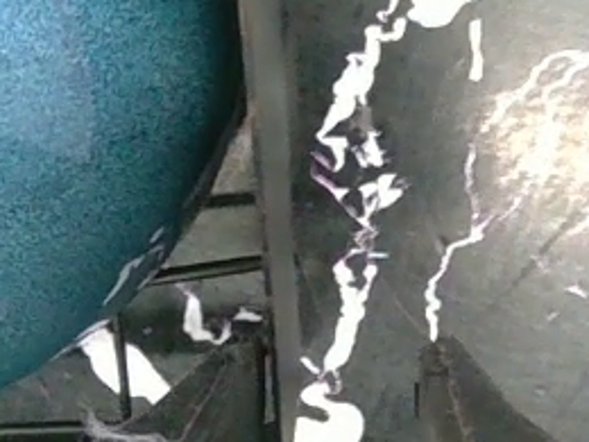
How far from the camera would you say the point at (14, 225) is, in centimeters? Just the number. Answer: 11.9
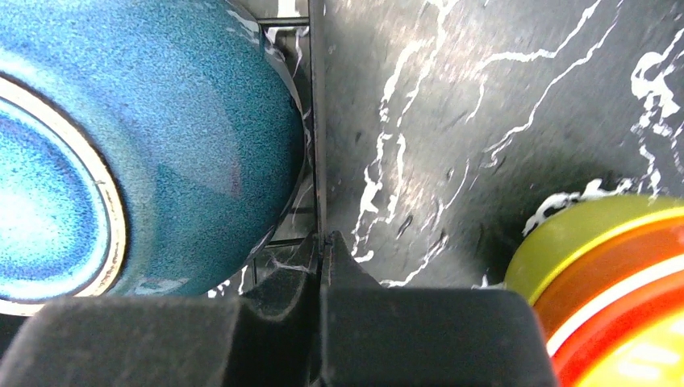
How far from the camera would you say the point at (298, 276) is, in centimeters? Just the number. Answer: 9.4
